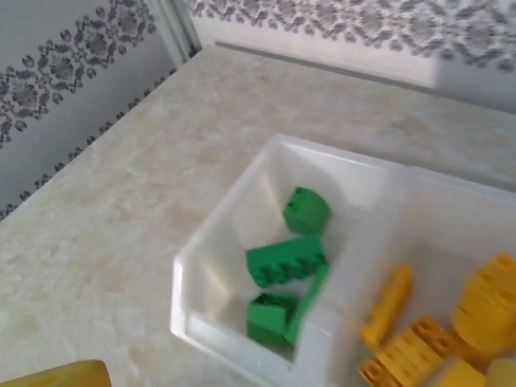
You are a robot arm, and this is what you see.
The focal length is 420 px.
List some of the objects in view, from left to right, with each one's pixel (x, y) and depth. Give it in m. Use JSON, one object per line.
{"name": "green toy block", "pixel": [268, 316], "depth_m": 0.313}
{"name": "green toy block", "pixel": [293, 331], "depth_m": 0.299}
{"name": "green toy block", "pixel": [300, 257], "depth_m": 0.335}
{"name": "green toy block", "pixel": [306, 213], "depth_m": 0.368}
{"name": "yellow toy block", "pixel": [385, 312], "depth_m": 0.291}
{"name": "yellow toy block", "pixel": [438, 338], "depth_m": 0.283}

